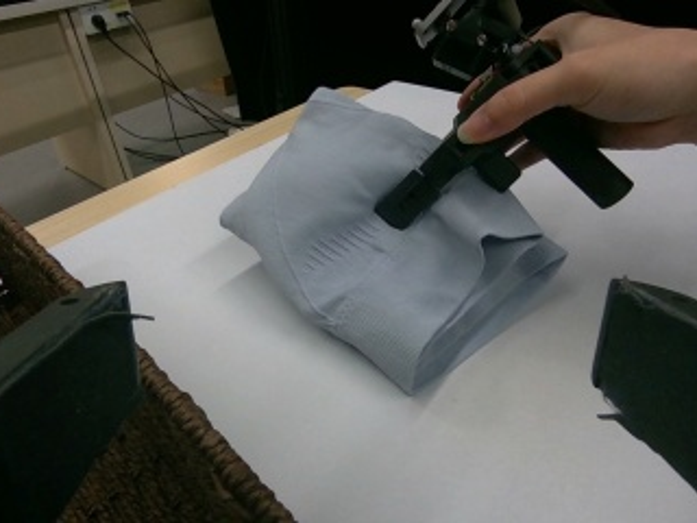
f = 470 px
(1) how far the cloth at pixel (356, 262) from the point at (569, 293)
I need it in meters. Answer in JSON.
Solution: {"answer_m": 0.16}
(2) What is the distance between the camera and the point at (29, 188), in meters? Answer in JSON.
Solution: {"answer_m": 1.88}
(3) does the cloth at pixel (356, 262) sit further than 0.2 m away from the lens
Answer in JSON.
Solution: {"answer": true}
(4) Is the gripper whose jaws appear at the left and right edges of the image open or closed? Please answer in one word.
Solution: Open
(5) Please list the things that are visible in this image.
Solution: The image shows a folded light blue garment, a white-topped table, a woven brown basket, a hand holding a black device, two dark gripper jaws, and some cables in the background.
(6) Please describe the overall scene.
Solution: A folded light blue piece of fabric lies on a white surface with a light wooden edge, while a person's hand holds a black device against it. A woven brown basket is at the lower left, and dark gripper jaws appear on both sides of the view. In the background, black cables hang from an outlet near pale furniture.
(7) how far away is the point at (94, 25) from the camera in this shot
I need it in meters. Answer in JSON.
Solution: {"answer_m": 1.39}
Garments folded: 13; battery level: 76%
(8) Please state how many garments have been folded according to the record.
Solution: According to the record, 13 garments have been folded.
